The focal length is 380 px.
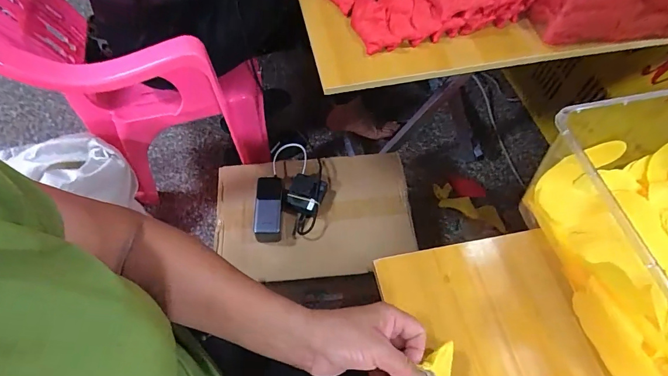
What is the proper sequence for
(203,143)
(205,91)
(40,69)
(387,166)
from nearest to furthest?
(40,69) < (205,91) < (387,166) < (203,143)

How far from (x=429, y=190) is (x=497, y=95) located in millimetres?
405

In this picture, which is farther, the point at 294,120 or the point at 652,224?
the point at 294,120

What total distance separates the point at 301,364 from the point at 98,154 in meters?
0.66

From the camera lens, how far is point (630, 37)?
556 millimetres

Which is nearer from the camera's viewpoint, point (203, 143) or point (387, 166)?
point (387, 166)

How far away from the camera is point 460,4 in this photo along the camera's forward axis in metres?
0.55

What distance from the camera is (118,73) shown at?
0.58 metres

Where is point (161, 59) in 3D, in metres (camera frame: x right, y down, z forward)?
(-0.278, -0.204, 0.592)

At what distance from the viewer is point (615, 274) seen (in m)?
0.35

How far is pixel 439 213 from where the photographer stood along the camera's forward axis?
3.483ft

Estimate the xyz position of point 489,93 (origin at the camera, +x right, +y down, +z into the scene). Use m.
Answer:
(0.475, -0.291, 1.222)

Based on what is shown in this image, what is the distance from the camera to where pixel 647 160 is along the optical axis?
0.47m

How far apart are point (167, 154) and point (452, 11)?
34.16 inches

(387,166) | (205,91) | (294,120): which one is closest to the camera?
(205,91)

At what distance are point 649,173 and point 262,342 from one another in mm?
481

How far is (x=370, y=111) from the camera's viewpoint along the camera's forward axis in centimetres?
97.8

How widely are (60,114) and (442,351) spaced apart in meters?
1.35

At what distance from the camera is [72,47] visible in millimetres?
805

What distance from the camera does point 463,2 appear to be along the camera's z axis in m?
0.55

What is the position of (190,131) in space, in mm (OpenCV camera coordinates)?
(-439, -170, 1131)

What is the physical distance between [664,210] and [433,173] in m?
0.65

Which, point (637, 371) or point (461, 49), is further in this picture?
point (461, 49)
